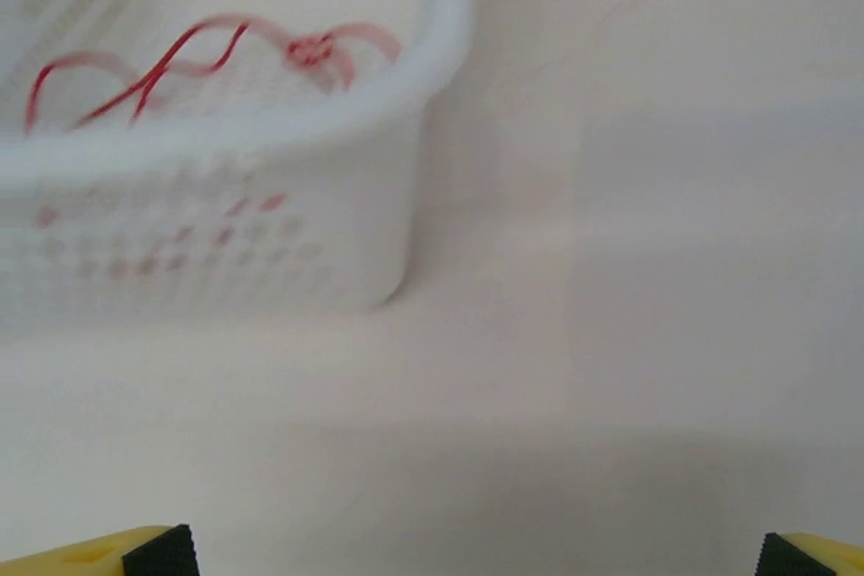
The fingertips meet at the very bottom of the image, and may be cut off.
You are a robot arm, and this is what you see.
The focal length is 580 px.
### How far am I from the white basket at (256, 194), measured at the fingertips? (Unit: cm) A rough figure will do. Return JSON.
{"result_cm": 10}

